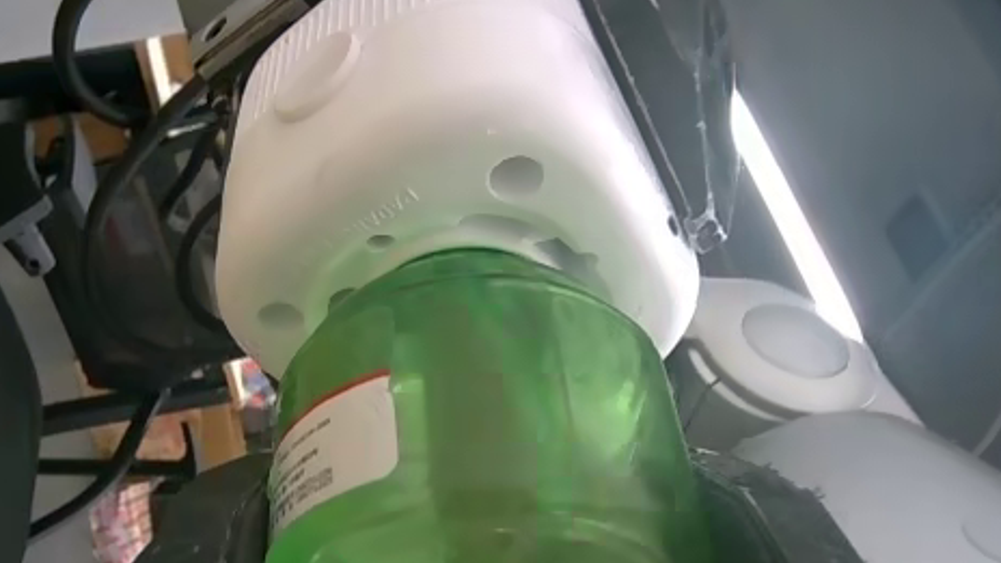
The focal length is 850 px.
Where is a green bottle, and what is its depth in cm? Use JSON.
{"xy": [467, 473], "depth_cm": 6.8}
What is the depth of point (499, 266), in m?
0.080
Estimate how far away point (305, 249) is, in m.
0.093
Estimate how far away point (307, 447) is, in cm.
7.8
